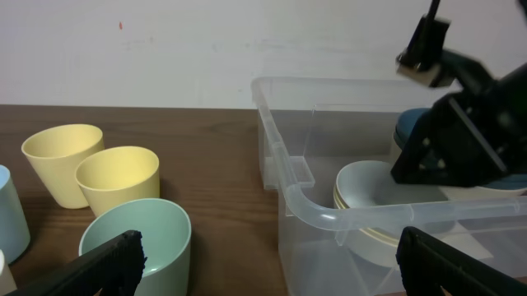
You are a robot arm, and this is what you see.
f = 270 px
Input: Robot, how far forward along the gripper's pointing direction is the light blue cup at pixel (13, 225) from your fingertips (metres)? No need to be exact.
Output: 0.12
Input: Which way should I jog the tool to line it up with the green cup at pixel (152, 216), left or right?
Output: left
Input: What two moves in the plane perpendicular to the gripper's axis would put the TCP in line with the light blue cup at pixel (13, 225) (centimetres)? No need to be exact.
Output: left by 24 / down by 10
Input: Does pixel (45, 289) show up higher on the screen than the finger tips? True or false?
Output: false
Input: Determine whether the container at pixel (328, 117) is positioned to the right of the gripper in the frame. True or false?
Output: true
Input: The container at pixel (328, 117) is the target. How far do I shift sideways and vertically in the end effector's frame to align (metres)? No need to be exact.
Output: right by 0.10 / down by 0.07
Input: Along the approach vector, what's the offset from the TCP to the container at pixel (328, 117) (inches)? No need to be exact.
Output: 13
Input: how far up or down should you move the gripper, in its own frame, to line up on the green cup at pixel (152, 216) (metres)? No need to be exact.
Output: down by 0.08
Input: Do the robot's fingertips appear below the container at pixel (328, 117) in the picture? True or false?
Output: true
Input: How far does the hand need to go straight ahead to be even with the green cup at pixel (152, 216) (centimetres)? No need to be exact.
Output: 11
